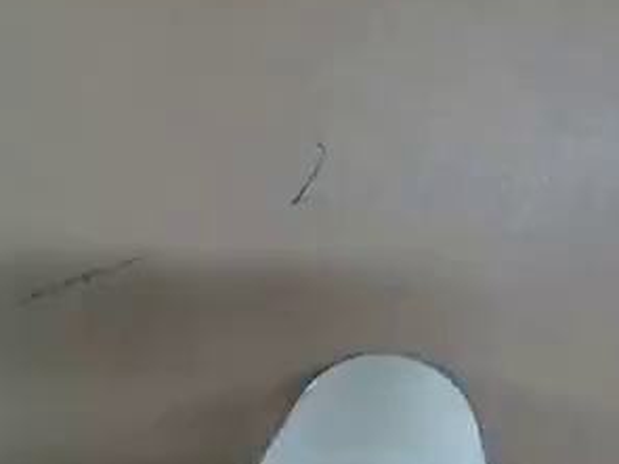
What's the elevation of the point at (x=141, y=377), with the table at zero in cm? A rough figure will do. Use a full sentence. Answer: Relative to the table, the height of the point at (x=141, y=377) is 0 cm.
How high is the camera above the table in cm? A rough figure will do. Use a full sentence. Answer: The lens's height over the table is 24 cm.
